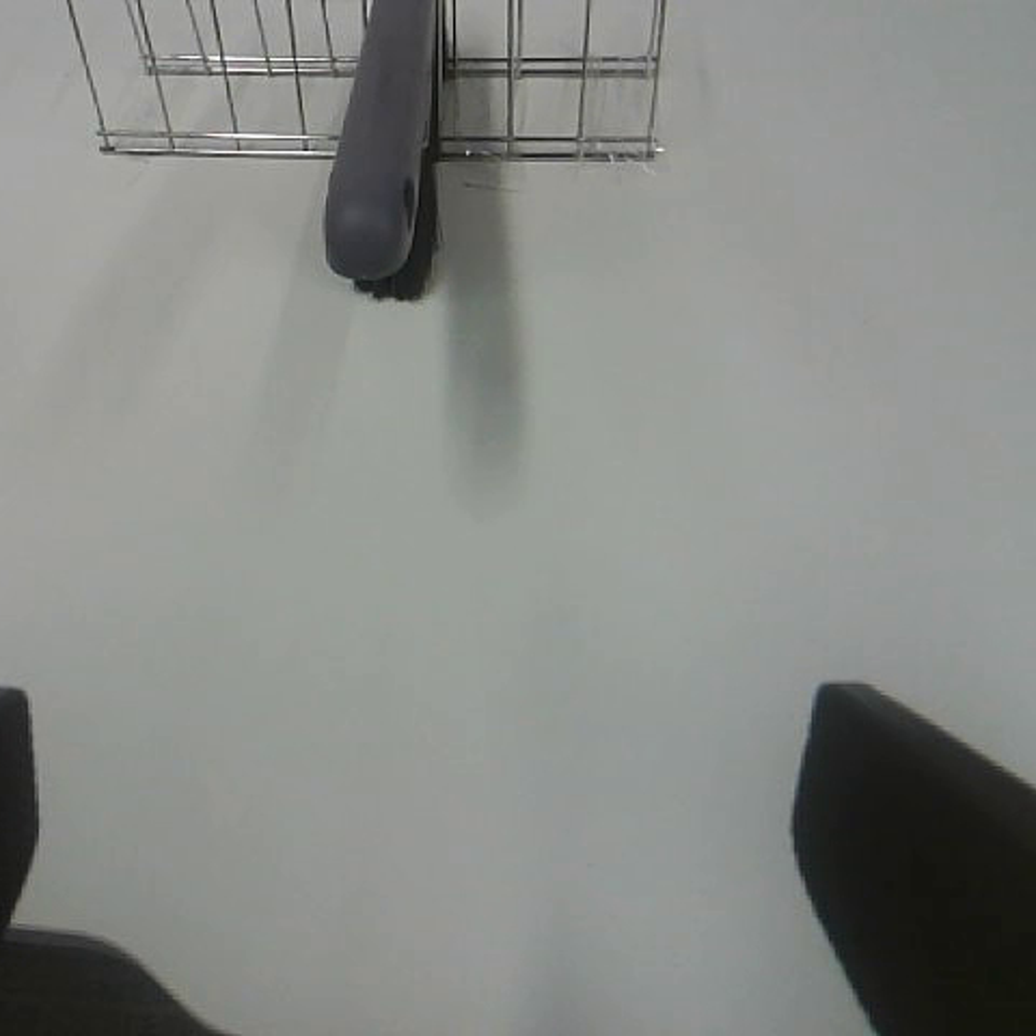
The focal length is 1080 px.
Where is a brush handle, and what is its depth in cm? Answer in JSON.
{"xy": [374, 184], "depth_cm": 33.7}
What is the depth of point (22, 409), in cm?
47.4
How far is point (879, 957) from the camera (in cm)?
10.4
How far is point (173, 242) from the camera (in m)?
0.541
